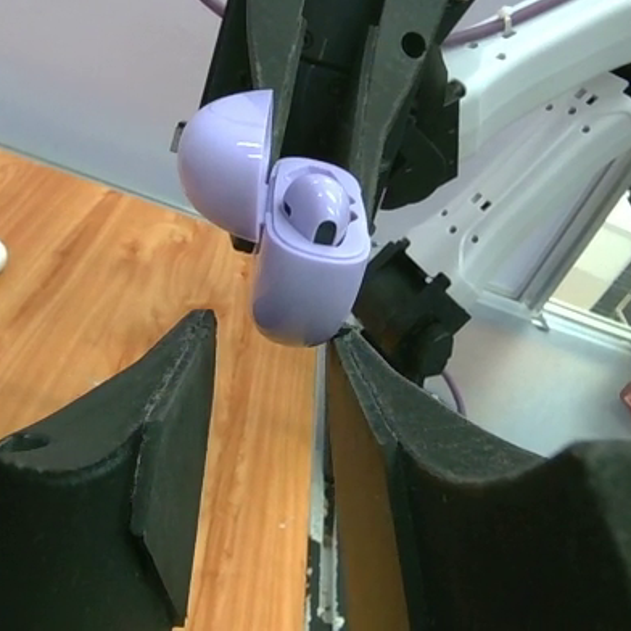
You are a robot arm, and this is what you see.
Is 2 cm more than the distance from the fingertips to the pale purple charging case located at x=311, y=240?
no
